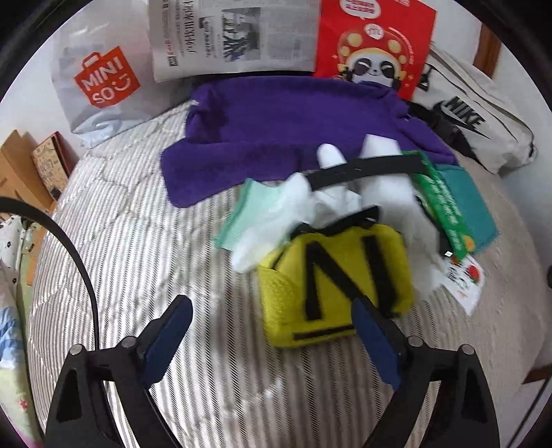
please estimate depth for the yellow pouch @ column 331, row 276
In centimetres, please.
13.1 cm
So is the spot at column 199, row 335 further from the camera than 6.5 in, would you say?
No
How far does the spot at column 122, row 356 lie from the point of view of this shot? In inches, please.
2.2 in
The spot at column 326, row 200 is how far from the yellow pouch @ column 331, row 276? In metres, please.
0.061 m
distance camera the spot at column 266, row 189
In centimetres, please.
19.0 cm
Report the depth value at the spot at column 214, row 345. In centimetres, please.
12.8 cm
